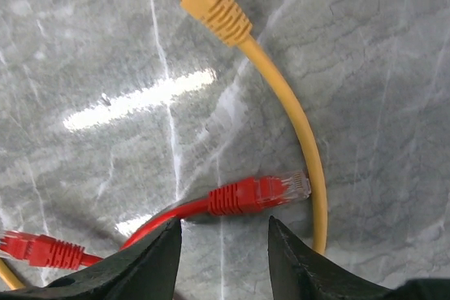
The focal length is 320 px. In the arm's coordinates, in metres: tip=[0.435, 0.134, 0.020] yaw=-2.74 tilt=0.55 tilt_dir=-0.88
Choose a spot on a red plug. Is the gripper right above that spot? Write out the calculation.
Red plug: at (248, 196)
Going straight down, the gripper lands at: (225, 221)
Gap right in the picture ≈ 0.013 m
Gap up in the picture ≈ 0.018 m
Picture right, in the arm's axes = (cos(yaw), sin(yaw)) = (cos(-2.74), sin(-2.74)) = (-0.920, -0.391)
Picture up, in the arm's axes = (-sin(yaw), cos(yaw)) = (0.391, -0.920)
Move = gap right * picture right + gap up * picture up = 0.013 * (-0.920, -0.391) + 0.018 * (0.391, -0.920) = (-0.005, -0.022) m
New position = tip + move = (0.435, 0.134) + (-0.005, -0.022) = (0.430, 0.112) m
Length of the move = sqrt((-0.005)^2 + (-0.022)^2) = 0.023 m
Lined up (within 0.02 m)? 0.023 >= 0.02, so no
